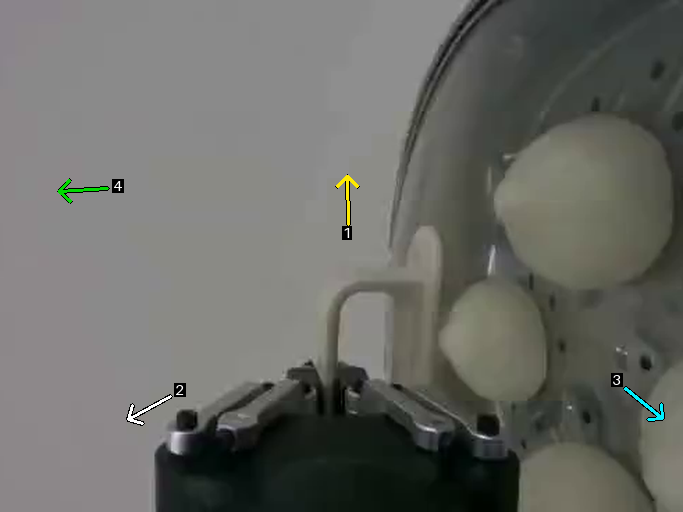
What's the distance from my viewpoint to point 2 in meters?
0.488
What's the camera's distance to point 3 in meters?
0.143
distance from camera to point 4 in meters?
0.438
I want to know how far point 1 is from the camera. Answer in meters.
0.487
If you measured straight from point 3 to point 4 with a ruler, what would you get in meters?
0.493
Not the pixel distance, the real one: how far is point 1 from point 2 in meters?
0.358
